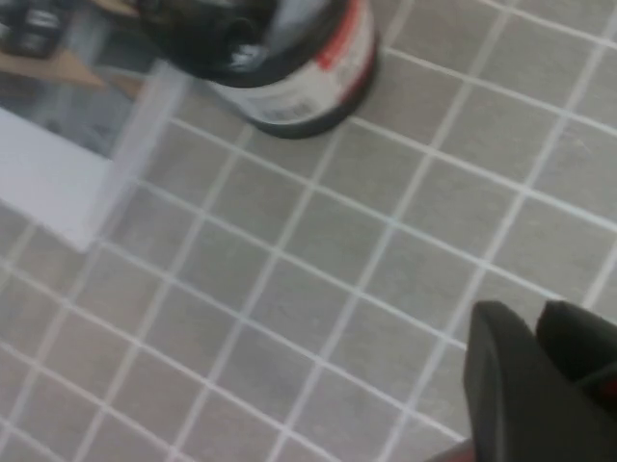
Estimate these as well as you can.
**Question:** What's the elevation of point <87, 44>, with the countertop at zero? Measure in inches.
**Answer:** 0.6 inches

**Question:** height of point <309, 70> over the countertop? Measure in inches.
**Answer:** 2.7 inches

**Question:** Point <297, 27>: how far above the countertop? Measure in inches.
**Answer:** 3.4 inches

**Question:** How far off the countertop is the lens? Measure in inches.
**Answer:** 11.5 inches

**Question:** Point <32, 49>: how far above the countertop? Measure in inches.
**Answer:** 0.6 inches

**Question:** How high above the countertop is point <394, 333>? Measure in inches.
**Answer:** 0.0 inches

